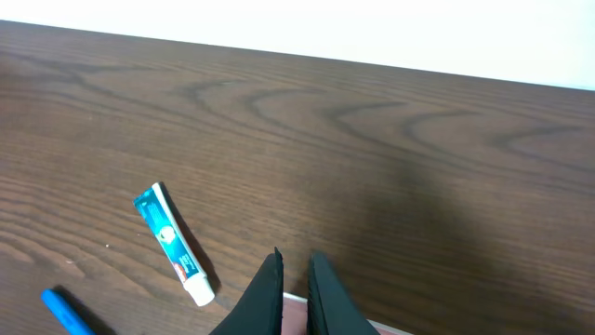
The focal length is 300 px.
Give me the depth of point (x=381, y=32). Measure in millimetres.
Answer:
Around 377 mm.
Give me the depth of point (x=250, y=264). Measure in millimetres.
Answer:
Around 295 mm.
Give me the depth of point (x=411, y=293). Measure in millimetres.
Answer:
Around 274 mm.
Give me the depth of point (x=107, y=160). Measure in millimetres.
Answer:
Around 366 mm.
